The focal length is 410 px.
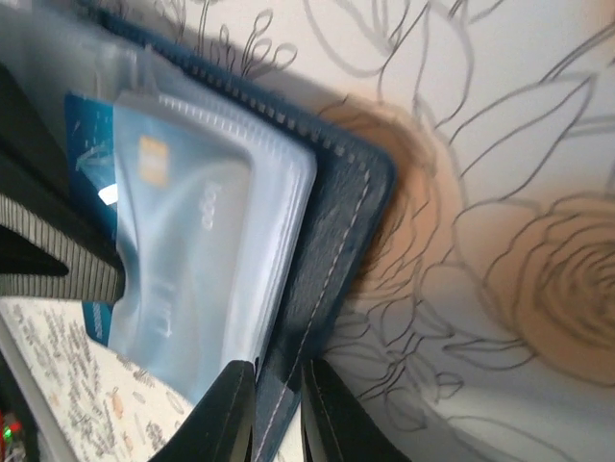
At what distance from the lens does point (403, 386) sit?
82 millimetres

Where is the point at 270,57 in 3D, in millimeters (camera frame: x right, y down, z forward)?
(-8, -37, 87)

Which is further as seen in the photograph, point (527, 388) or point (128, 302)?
point (128, 302)

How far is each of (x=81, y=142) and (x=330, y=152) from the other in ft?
0.219

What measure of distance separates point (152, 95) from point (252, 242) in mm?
42

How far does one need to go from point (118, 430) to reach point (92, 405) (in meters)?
0.034

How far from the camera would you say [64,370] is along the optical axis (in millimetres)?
249

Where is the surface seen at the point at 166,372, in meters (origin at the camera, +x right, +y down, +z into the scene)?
(-0.043, 0.043, 0.122)

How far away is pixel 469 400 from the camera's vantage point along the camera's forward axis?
73 millimetres

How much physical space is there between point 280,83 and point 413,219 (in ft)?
0.133

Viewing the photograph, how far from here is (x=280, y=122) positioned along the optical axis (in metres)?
0.085

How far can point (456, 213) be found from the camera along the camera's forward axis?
0.224 ft

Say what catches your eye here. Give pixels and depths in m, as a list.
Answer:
- gold chip (150, 159): 0.097 m

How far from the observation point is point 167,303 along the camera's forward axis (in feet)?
0.367

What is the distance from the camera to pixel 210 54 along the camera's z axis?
0.100m

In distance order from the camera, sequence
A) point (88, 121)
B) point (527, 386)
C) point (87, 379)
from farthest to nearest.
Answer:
point (87, 379), point (88, 121), point (527, 386)

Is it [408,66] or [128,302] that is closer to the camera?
[408,66]

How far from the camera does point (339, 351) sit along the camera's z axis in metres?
0.091
